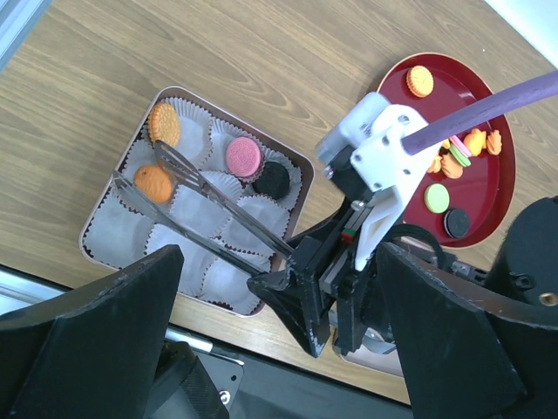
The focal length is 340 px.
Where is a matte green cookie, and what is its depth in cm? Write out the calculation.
Location: (437, 195)
Edge pixels: (437, 183), (437, 213)
Apparent span = 213 − 183 = 30 px
Physical span ≈ 4.4 cm
Distance from the camera = focal length × physical span ÷ apparent span = 340 × 4.4 ÷ 30 = 49.9 cm
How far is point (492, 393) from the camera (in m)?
0.07
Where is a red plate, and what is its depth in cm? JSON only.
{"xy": [483, 192], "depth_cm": 55.0}
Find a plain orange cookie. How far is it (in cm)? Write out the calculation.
Location: (152, 179)
Edge pixels: (139, 168), (169, 198)
Apparent span = √((169 − 139)² + (198 − 168)²) = 42 px
Physical span ≈ 4.2 cm
Distance from the camera = focal length × physical span ÷ apparent span = 340 × 4.2 ÷ 42 = 34.0 cm
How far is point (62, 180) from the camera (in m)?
0.32
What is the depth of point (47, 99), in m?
0.33
